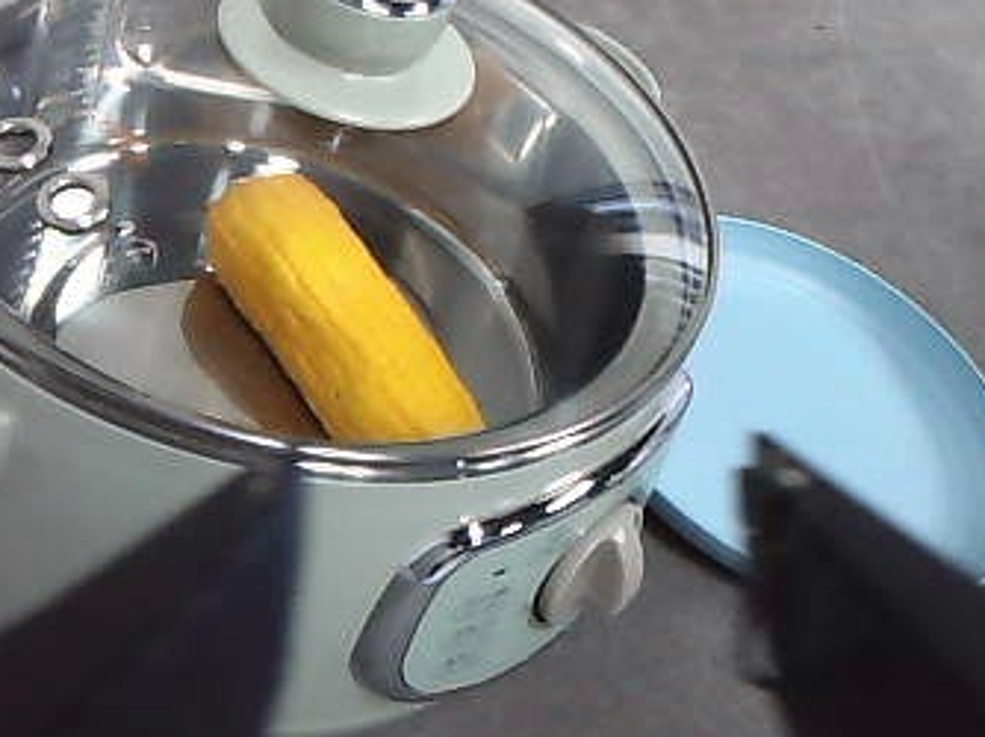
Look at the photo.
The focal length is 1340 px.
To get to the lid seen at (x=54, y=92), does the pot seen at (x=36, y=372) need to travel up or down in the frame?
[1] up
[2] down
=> [1] up
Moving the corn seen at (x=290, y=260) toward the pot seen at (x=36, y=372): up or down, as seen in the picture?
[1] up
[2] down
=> [2] down
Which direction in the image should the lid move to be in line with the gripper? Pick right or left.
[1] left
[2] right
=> [2] right
